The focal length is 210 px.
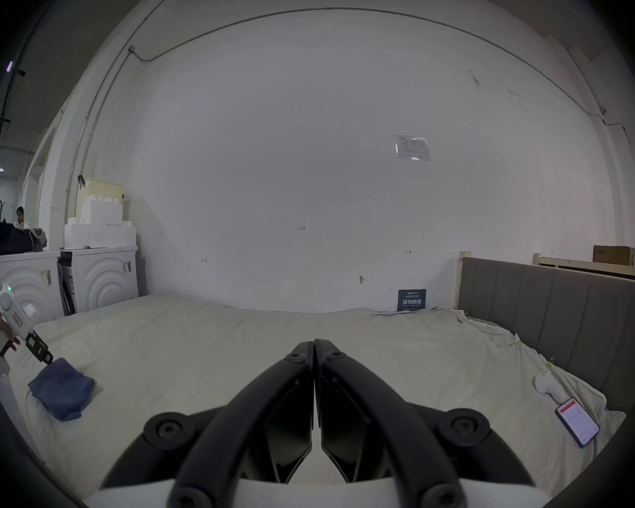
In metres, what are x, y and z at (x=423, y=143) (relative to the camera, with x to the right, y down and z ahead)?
(0.665, -0.690, 1.075)

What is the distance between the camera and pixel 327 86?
110.4 cm

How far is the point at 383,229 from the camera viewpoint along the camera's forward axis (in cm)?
113.0

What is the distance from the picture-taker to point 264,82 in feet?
3.737

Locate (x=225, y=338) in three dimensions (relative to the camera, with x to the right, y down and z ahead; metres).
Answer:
(-0.358, 0.330, 0.723)

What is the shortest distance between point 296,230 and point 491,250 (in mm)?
1279

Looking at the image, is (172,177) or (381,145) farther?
(172,177)

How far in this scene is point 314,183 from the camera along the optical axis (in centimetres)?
115.0

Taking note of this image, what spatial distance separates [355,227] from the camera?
3.749 ft

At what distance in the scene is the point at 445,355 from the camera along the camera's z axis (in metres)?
0.552

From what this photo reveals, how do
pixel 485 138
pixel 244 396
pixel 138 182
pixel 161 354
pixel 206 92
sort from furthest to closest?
pixel 138 182 > pixel 206 92 > pixel 485 138 > pixel 161 354 > pixel 244 396

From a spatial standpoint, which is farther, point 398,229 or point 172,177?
point 172,177

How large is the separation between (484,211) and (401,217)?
61.5cm

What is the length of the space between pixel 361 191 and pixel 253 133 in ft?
2.588

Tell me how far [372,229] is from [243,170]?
0.866 metres

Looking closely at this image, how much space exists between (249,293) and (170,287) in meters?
0.669

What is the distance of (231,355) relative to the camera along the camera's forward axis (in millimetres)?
603

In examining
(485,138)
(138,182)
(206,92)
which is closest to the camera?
(485,138)

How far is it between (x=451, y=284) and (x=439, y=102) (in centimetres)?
124.7

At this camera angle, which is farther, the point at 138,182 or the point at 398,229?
the point at 138,182

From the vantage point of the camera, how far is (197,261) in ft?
4.060

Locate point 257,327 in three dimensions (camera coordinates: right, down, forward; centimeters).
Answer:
(-26.5, 32.6, 86.1)

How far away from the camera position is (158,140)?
1234 millimetres
